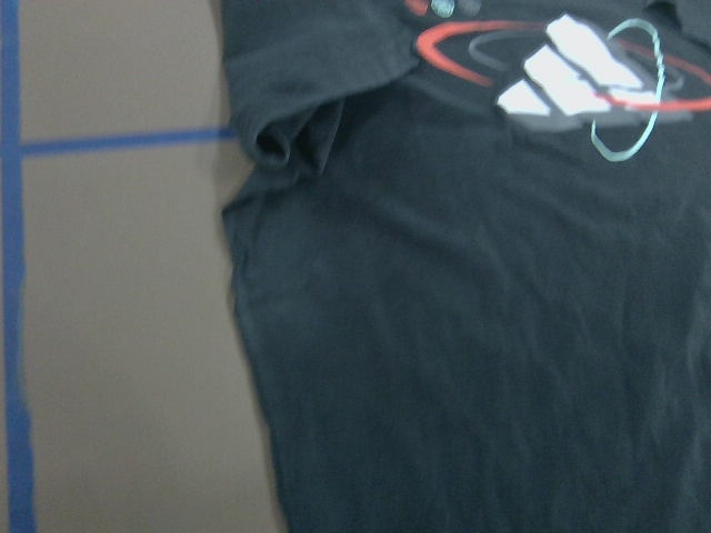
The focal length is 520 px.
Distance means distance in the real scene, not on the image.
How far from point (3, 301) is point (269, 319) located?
0.123 meters

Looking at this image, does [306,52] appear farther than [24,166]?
Yes

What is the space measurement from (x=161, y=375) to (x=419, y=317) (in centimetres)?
13.2

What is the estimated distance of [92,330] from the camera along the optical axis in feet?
0.799

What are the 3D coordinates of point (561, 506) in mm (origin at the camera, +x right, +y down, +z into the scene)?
(100, 115, 250)

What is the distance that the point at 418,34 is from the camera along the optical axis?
362 mm

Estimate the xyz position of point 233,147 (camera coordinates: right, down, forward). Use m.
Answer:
(-0.071, -0.072, 0.302)

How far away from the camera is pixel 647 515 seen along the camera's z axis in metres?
0.256

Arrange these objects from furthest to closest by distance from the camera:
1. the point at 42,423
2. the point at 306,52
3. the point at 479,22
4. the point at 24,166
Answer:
the point at 479,22 > the point at 306,52 > the point at 24,166 > the point at 42,423

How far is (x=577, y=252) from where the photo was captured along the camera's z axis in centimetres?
31.1

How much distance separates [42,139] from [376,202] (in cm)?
18.6

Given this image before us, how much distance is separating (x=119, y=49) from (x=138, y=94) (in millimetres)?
38

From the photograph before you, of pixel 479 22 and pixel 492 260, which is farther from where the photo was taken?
pixel 479 22

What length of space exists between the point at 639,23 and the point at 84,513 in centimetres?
51.4

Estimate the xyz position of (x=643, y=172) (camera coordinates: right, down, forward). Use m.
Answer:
(0.197, -0.066, 0.353)

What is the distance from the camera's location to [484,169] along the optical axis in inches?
12.76

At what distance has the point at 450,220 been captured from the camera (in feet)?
0.999

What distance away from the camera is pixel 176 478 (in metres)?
0.223

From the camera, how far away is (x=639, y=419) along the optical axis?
27.6cm

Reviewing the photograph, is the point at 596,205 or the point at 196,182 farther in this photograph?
the point at 596,205

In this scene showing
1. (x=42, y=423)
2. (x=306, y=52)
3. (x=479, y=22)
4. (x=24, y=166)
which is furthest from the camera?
(x=479, y=22)

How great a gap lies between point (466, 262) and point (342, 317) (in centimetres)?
8.0

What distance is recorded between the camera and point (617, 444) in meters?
0.268
